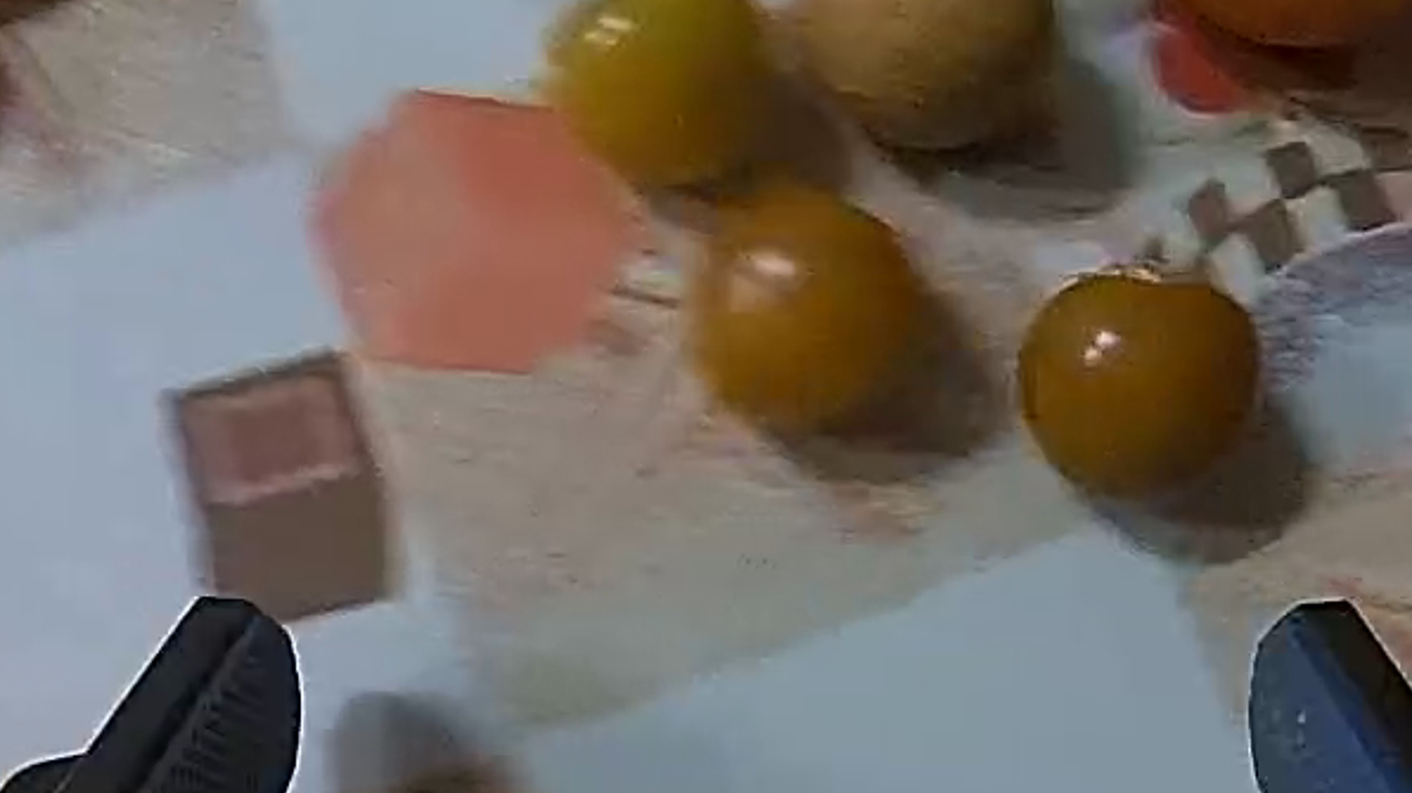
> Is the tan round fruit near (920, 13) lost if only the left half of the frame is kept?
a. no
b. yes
b
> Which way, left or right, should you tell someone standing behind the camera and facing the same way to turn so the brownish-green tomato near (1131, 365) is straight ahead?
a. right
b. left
a
